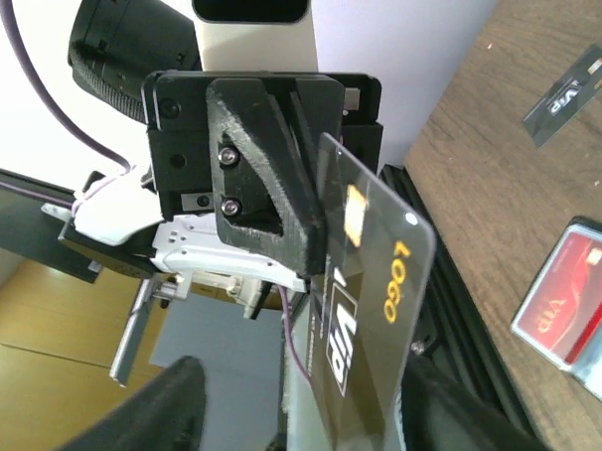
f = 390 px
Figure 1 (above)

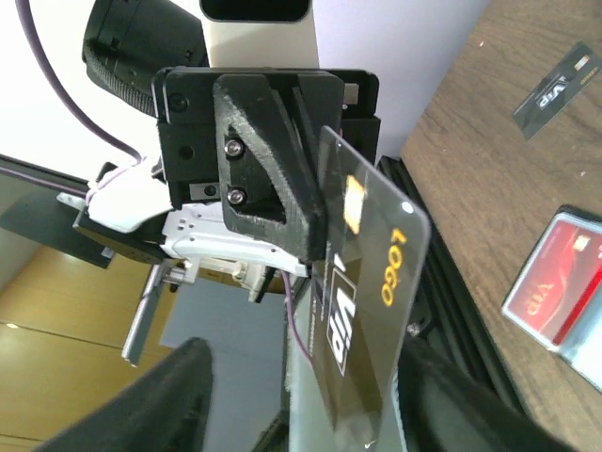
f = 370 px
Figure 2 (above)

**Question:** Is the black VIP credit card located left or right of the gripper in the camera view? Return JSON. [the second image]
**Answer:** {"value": "right"}

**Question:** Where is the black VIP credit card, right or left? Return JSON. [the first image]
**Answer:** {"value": "right"}

